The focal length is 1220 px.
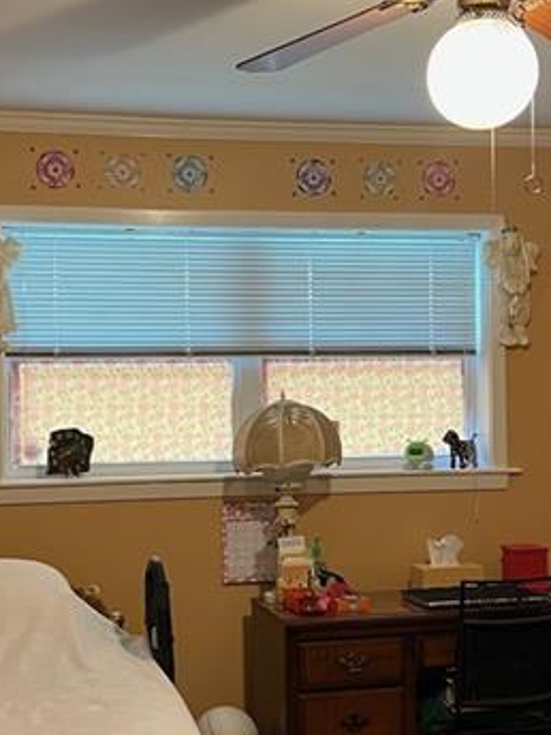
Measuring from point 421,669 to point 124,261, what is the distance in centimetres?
181

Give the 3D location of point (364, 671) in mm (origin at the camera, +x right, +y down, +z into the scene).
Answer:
(293, 1009, 4036)

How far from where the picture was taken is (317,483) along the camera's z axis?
15.0 ft

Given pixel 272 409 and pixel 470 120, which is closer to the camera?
pixel 470 120

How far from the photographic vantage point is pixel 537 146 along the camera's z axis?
4.83 metres

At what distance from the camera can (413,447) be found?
470cm

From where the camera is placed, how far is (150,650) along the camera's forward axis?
383 centimetres

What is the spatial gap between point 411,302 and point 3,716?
253 centimetres

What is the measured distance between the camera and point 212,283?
15.0ft

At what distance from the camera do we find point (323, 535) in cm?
457

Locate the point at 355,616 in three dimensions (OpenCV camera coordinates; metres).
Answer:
(0.27, 0.83, 4.06)

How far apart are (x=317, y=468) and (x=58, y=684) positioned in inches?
66.2

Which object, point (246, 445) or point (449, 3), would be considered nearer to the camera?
point (449, 3)

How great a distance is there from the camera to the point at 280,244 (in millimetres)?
4634

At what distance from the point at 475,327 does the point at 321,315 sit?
631 mm

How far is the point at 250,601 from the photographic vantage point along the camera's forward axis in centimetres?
451

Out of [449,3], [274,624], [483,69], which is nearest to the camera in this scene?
[483,69]

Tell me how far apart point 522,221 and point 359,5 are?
1869 millimetres

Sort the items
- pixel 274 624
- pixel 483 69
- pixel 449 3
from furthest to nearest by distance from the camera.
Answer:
pixel 274 624, pixel 449 3, pixel 483 69

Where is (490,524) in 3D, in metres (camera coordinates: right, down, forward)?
(0.83, 0.61, 4.74)

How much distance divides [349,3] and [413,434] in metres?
2.06

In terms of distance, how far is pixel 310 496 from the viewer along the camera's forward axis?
4563 millimetres
